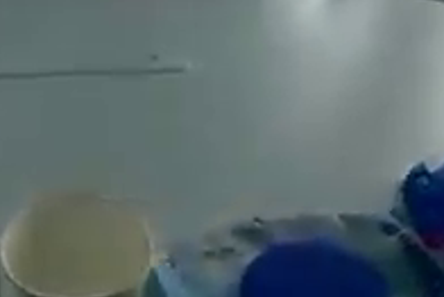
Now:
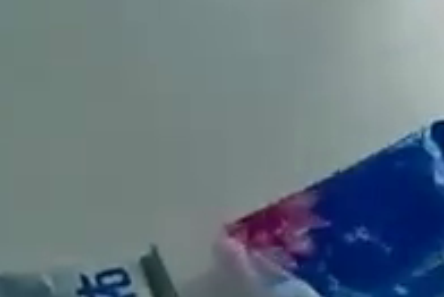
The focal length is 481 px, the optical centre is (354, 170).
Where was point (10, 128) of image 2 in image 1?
[310, 173]
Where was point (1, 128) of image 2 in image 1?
[306, 172]
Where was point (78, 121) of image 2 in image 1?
[339, 172]
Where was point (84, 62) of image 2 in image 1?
[331, 151]
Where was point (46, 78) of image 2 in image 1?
[316, 156]
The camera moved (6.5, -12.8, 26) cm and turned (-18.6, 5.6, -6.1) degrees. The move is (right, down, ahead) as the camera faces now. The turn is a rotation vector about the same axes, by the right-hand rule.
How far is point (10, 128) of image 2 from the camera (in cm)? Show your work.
Same point in image 1: (310, 173)
Lens distortion: too large to triangulate
Estimated depth ~ 15.9 cm
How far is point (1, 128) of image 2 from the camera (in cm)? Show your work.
Same point in image 1: (306, 172)
Lens distortion: too large to triangulate
Estimated depth ~ 15.7 cm
